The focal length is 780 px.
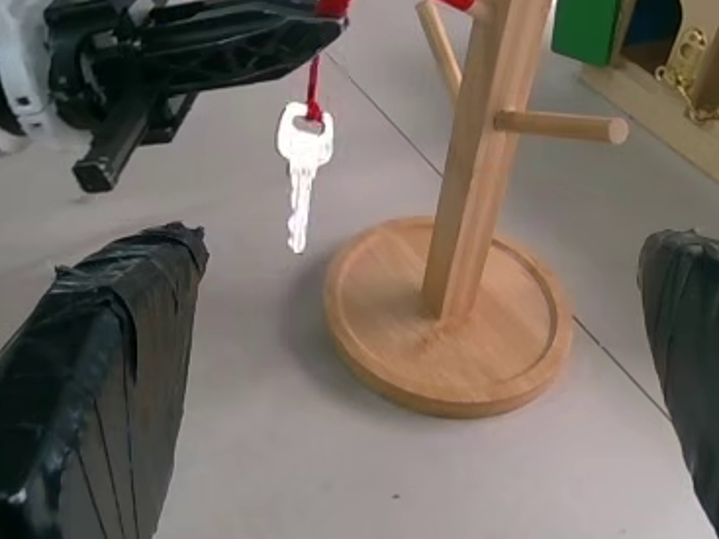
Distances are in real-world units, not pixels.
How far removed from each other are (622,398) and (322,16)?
8.84 inches

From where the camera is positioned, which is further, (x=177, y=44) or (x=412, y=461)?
(x=412, y=461)

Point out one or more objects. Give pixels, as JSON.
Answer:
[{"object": "silver key", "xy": [300, 155]}]

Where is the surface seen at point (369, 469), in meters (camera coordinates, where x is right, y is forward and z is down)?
(0.004, 0.325, 0.081)

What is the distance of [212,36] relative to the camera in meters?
0.266

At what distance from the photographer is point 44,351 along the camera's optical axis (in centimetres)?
6.8

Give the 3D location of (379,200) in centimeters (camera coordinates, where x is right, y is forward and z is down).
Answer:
(1.1, 45.8, -4.1)

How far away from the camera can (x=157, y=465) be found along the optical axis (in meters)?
0.084

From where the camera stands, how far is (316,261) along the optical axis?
41.3 centimetres

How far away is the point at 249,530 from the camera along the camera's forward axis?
0.301 m

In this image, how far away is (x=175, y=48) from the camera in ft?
0.878

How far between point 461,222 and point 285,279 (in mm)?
116

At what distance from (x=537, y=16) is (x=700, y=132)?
28.2 cm

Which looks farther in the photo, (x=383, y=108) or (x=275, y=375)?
(x=383, y=108)

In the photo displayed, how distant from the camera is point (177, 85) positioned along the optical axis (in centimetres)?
27.8

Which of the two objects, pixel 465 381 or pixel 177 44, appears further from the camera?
pixel 465 381

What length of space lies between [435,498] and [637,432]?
0.331 ft

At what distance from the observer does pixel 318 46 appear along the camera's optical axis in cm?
26.7
